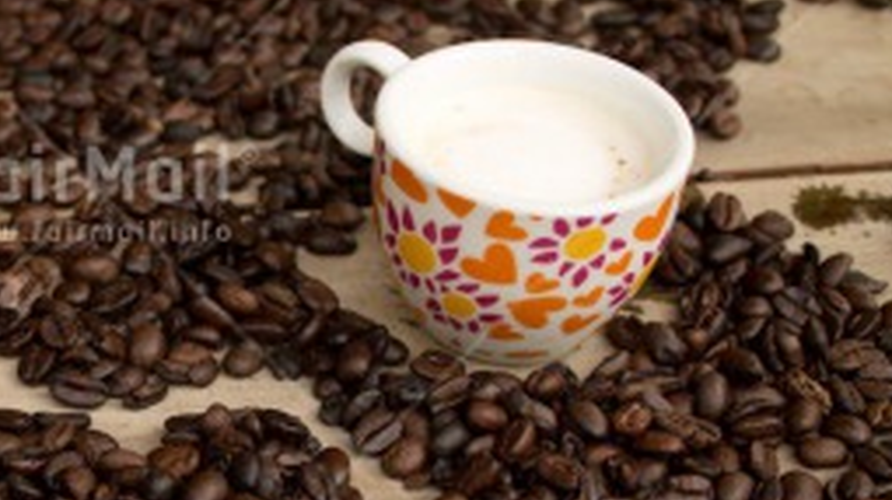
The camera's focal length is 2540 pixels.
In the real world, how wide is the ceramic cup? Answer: 7.0cm.
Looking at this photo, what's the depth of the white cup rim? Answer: 56.9cm.
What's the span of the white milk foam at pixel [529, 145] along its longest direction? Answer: 5.5cm.
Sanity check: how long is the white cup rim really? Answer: 7.0cm.
